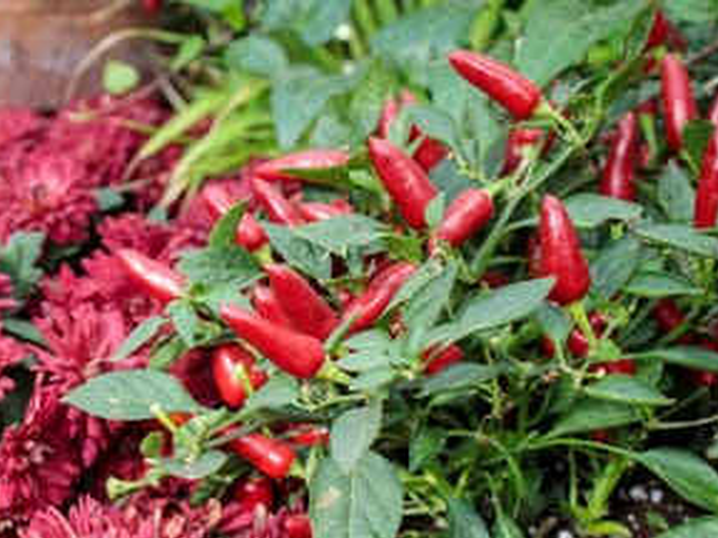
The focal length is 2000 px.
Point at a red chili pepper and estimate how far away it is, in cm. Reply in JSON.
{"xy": [277, 342], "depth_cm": 50.4}
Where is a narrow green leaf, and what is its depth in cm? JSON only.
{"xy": [355, 524], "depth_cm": 50.1}
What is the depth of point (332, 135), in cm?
63.8
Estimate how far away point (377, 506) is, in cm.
50.2
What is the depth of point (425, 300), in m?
0.50
